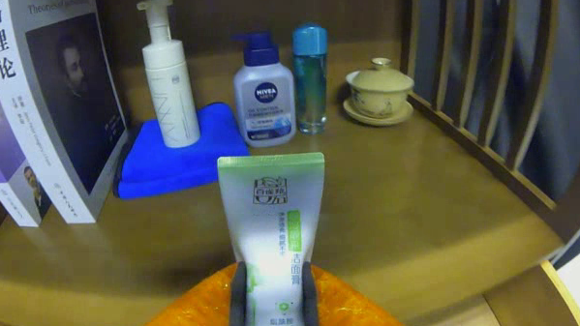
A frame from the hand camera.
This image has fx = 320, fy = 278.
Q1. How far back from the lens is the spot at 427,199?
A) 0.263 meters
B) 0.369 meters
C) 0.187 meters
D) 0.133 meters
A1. A

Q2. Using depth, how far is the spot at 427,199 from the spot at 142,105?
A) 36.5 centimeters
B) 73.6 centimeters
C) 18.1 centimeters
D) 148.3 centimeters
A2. A

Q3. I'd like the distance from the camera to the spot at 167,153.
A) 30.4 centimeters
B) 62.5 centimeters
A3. A

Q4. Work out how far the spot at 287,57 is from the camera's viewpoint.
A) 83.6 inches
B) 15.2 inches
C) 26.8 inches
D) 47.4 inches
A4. B

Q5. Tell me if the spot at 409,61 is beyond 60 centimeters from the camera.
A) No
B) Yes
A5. A

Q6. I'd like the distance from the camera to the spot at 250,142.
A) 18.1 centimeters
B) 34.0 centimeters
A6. B

